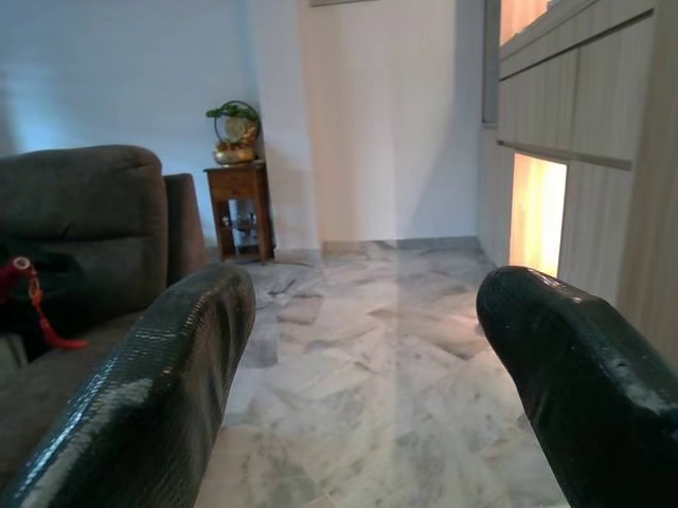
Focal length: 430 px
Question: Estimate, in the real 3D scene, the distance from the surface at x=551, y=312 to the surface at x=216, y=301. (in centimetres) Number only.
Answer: 5.9

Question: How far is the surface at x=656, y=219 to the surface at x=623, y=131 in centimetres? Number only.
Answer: 20.8

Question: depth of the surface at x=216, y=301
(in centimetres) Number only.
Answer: 7.6

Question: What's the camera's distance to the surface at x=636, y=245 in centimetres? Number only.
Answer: 97.7

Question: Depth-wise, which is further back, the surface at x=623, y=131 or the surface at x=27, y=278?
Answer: surface at x=623, y=131

